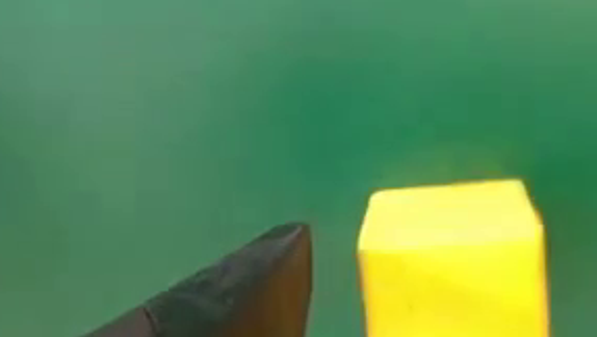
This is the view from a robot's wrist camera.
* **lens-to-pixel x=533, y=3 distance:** 0.122m
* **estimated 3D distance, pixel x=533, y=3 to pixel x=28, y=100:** 0.102m
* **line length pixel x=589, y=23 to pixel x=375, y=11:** 0.042m
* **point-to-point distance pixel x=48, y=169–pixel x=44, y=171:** 0.001m
